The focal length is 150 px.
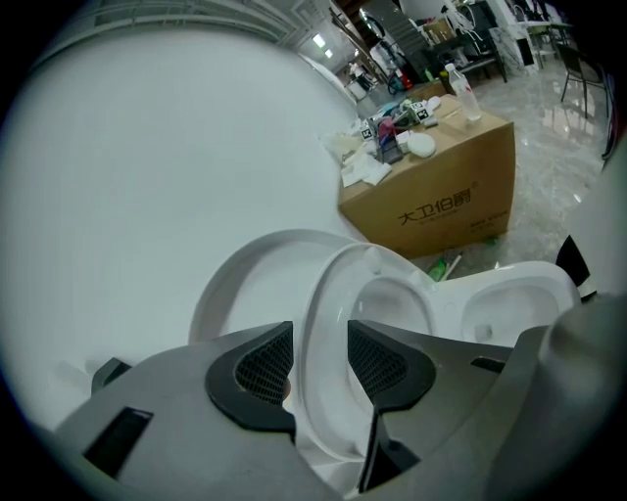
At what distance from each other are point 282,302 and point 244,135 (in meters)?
0.560

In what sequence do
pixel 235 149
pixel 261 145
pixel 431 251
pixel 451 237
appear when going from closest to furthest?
pixel 235 149 < pixel 261 145 < pixel 451 237 < pixel 431 251

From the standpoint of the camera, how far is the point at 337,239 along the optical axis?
0.272 m

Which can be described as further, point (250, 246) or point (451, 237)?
point (451, 237)

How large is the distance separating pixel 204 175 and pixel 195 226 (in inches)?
5.56

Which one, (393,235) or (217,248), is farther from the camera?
(393,235)

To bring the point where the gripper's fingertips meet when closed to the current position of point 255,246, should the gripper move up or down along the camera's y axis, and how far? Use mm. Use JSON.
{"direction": "up", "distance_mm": 57}

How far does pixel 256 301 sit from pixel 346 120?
1982mm

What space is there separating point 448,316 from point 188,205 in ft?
2.386

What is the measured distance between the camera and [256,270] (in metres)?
0.184

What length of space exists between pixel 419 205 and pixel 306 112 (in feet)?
3.160

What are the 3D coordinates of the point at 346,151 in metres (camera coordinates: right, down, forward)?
(0.184, -0.628, 0.834)

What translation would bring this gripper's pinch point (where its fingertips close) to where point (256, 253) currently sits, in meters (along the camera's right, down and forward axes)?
(-0.088, -0.047, 0.074)

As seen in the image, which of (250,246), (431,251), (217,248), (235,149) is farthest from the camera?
(431,251)

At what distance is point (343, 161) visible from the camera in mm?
857

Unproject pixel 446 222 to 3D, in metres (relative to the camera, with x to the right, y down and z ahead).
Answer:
(0.618, -0.128, 0.571)

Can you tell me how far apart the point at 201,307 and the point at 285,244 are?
0.139 m

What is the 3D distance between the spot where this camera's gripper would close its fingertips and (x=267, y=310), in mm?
98

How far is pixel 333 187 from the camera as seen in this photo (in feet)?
2.376

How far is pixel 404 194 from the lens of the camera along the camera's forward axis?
530 mm

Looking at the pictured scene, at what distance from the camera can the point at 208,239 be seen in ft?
0.911

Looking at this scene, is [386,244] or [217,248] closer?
[217,248]

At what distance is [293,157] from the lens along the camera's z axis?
56.7 centimetres

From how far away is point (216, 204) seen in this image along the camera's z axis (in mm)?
306

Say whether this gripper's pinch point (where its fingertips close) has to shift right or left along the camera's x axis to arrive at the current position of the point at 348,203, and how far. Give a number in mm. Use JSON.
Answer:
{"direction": "right", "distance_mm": 133}

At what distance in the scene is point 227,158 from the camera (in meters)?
0.351

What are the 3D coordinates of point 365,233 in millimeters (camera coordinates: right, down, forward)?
(271, -89, 802)
